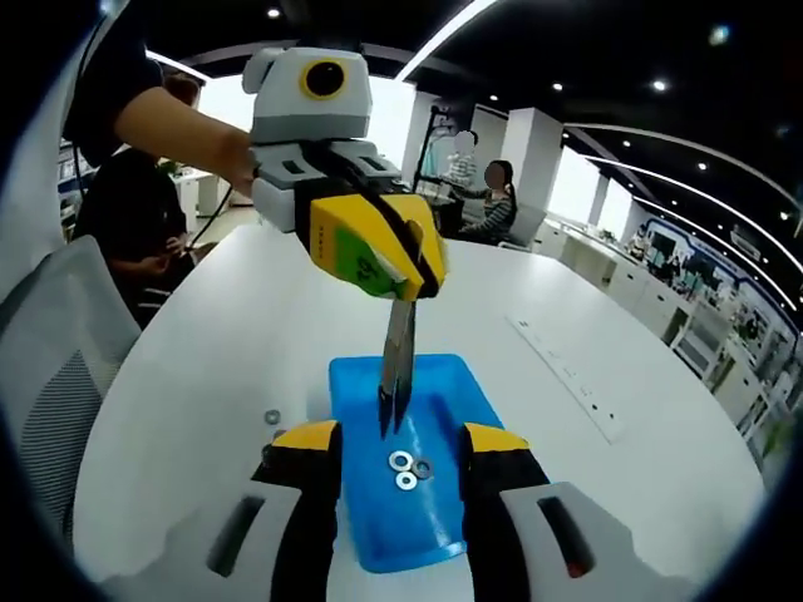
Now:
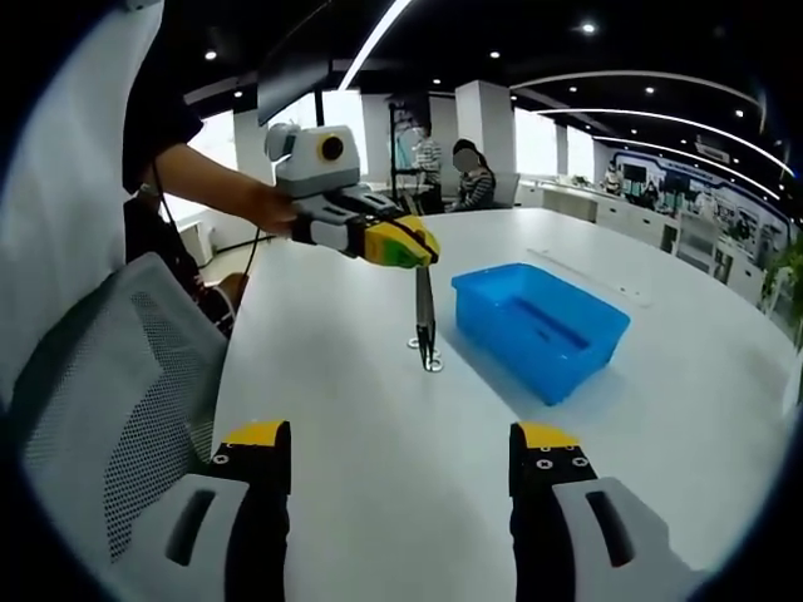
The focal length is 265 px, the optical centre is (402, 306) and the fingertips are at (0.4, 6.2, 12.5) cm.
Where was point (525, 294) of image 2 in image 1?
[447, 395]
